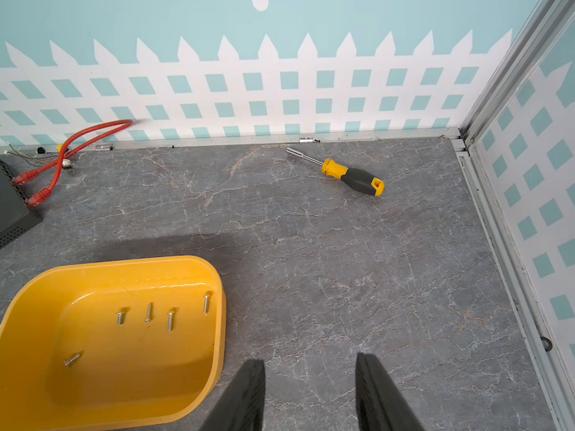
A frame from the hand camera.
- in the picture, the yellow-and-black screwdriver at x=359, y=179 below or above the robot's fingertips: above
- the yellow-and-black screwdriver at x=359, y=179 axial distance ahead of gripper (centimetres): 36.3
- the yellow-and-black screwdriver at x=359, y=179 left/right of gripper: right
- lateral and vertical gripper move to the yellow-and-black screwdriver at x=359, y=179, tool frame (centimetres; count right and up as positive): (7.7, -4.0)
